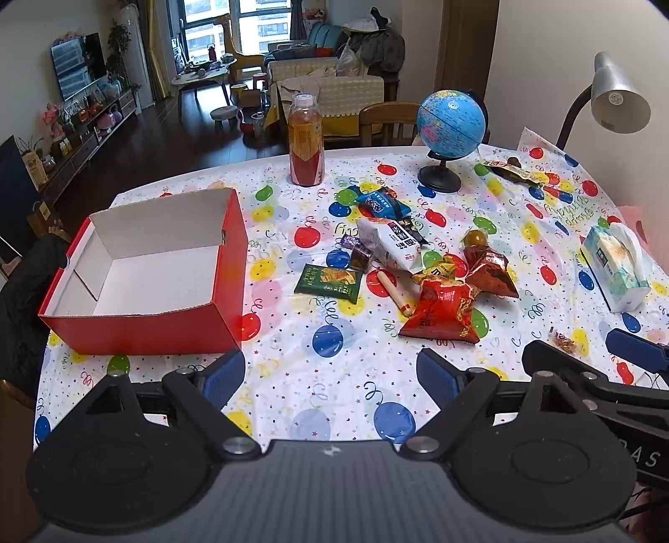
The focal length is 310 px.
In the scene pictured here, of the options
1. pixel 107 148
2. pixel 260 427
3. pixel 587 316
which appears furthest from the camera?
pixel 107 148

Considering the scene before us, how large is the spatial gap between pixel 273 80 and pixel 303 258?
8.058ft

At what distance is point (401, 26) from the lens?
1561 mm

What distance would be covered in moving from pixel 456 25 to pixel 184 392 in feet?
8.275

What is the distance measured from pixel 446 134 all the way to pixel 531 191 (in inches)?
11.69

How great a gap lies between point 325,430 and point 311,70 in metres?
2.668

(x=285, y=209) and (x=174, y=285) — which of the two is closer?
(x=174, y=285)

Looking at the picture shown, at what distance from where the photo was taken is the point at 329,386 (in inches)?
13.70

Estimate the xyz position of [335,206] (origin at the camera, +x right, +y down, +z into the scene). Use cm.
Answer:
(0.8, -13.3, 56.6)

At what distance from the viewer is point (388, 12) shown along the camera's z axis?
1625mm

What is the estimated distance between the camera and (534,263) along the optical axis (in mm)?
470

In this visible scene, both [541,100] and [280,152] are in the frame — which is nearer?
[541,100]

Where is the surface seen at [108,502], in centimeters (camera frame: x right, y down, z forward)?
(-4.0, 4.0, 3.4)

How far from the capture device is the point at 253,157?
2.196 meters

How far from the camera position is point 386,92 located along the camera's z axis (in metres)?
1.883

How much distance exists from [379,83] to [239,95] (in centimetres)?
193.1

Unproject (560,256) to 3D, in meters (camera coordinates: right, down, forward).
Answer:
(0.423, -0.040, 0.465)

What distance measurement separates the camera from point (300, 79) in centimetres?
172.6

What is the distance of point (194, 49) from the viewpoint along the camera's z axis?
3.522m

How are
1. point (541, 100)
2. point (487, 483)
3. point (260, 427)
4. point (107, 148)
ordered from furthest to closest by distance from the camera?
point (107, 148), point (541, 100), point (260, 427), point (487, 483)

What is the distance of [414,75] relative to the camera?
1.851 metres

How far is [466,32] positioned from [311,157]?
2120mm
